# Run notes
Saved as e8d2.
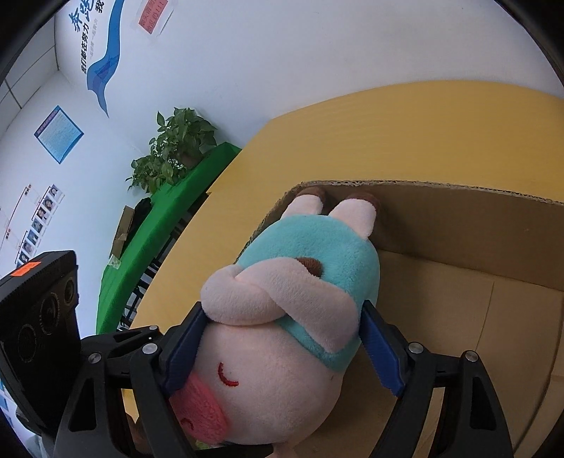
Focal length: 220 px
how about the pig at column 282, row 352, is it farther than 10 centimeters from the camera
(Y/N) N.
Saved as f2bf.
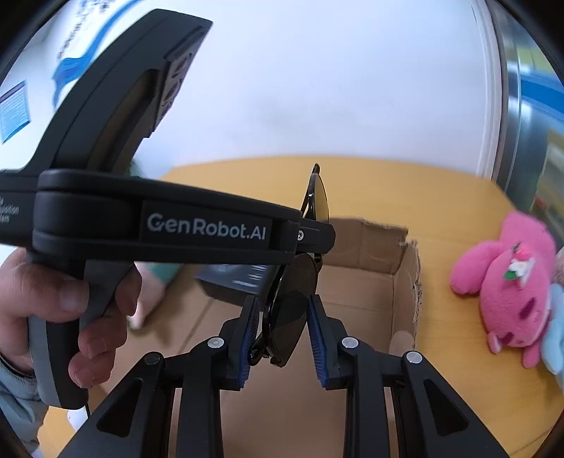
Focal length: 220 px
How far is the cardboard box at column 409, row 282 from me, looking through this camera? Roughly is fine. 20 centimeters.
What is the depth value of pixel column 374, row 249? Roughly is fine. 28 centimeters.
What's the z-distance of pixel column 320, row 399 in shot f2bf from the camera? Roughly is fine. 18 centimeters.
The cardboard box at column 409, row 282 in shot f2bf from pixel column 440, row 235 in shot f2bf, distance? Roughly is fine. 20 centimeters.
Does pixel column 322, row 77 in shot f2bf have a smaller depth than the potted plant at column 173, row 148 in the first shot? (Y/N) Y.
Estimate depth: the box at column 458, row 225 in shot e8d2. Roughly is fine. 10 centimeters.
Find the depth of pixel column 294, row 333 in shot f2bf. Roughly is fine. 13 centimeters.
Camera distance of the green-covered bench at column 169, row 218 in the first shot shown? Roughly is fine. 85 centimeters.
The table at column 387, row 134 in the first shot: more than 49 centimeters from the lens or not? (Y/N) N.
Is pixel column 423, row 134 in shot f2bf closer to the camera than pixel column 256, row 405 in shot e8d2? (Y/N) N.
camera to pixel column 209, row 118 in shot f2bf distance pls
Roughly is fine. 71 centimeters.
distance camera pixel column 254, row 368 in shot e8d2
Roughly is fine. 8 centimeters.
